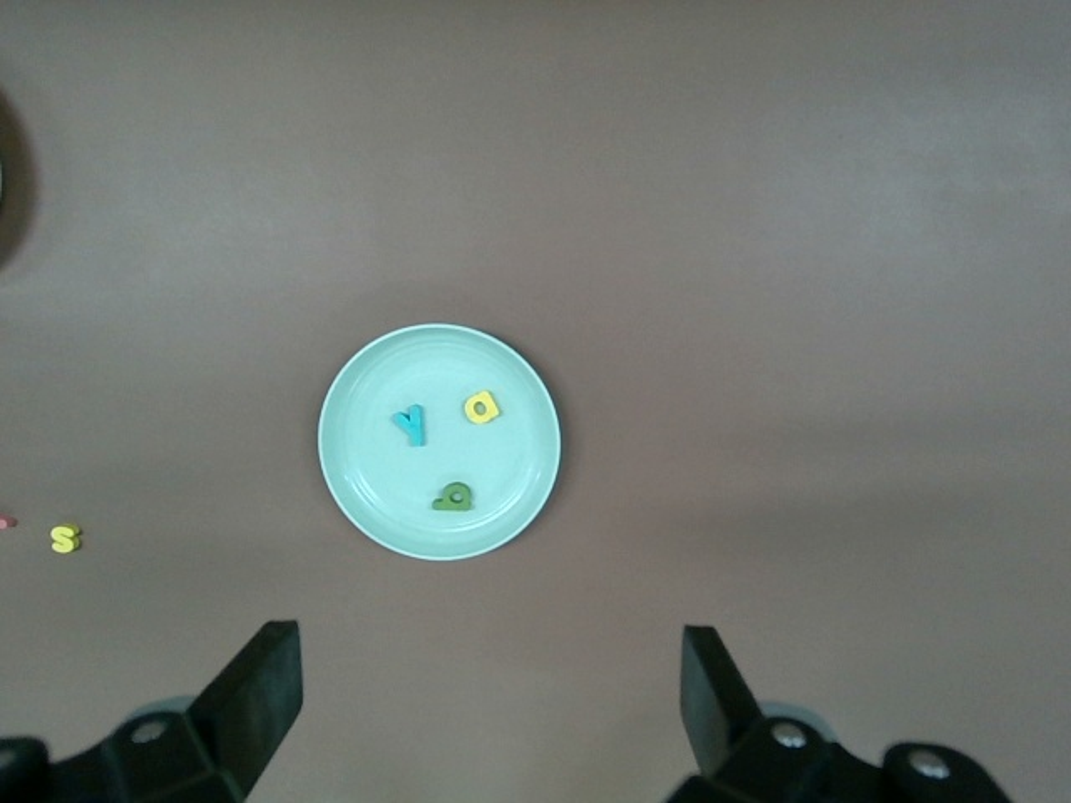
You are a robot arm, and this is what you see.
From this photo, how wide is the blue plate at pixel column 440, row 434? 199 millimeters
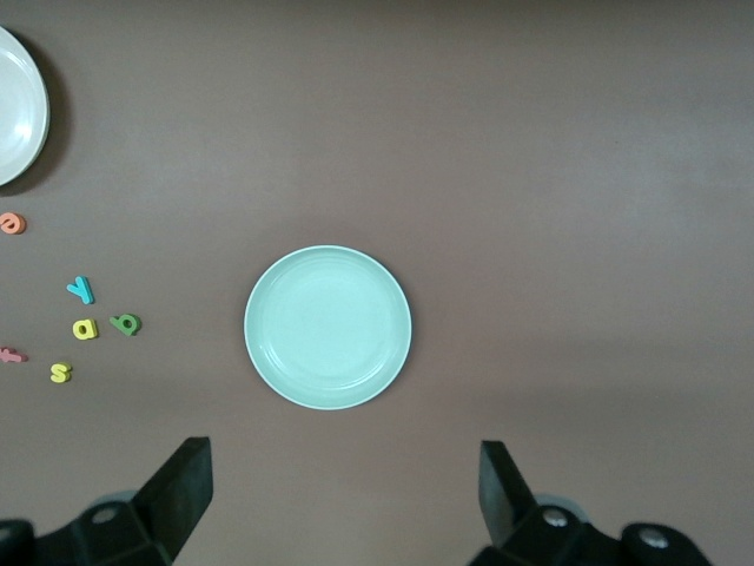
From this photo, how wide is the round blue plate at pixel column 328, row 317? 199 millimeters
